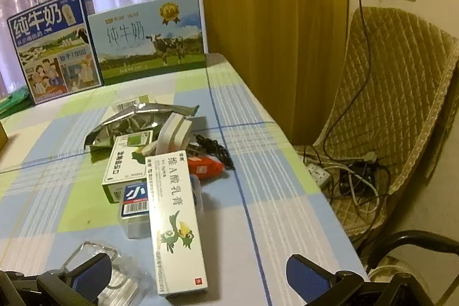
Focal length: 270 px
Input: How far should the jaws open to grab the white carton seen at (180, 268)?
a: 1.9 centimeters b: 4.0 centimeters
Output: b
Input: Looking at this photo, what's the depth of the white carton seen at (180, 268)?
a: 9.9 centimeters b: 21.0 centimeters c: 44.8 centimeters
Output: b
